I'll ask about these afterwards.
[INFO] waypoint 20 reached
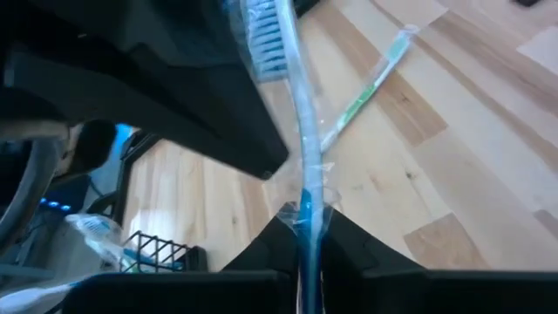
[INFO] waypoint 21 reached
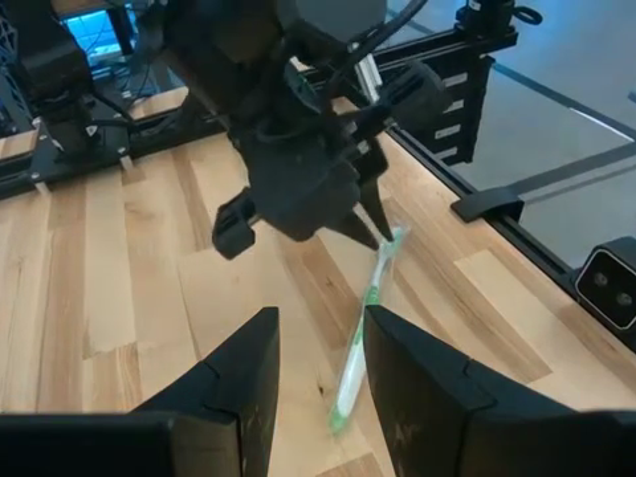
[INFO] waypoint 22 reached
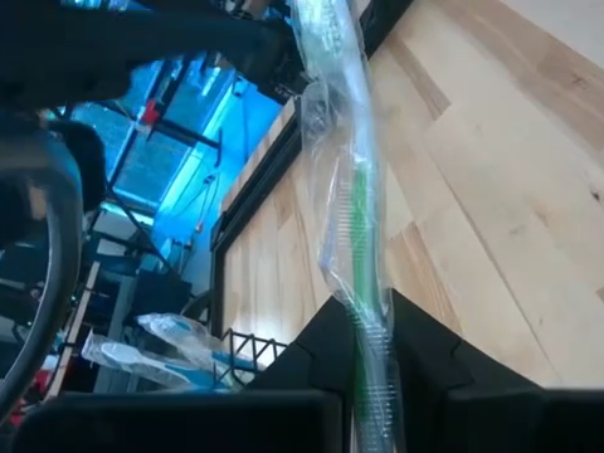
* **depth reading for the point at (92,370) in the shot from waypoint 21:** 31.7 cm
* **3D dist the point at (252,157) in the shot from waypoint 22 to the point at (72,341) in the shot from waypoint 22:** 309.6 cm
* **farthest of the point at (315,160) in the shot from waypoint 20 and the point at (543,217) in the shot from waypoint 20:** the point at (543,217) in the shot from waypoint 20
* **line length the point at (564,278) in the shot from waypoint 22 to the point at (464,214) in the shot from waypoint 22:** 9.8 cm
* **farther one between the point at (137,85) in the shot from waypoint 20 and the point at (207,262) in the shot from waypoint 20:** the point at (207,262) in the shot from waypoint 20
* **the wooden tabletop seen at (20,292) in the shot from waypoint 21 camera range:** 38.6 cm
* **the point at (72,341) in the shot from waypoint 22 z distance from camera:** 325.3 cm
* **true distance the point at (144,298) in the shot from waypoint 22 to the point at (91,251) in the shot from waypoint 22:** 97.8 cm
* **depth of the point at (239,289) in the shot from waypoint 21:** 36.4 cm
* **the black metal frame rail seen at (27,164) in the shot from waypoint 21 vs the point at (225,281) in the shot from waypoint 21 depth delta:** 16.3 cm
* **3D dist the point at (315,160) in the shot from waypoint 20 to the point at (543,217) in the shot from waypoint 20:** 21.7 cm
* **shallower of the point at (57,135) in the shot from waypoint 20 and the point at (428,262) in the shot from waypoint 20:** the point at (57,135) in the shot from waypoint 20
